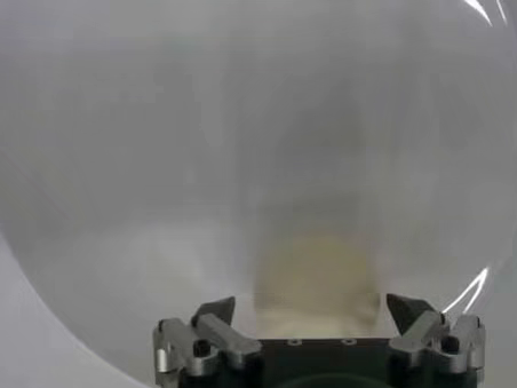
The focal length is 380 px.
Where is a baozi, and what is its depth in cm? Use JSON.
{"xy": [316, 276], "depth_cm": 24.6}
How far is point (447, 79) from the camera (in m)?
0.234
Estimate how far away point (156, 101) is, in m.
0.218
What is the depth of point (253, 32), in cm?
21.9
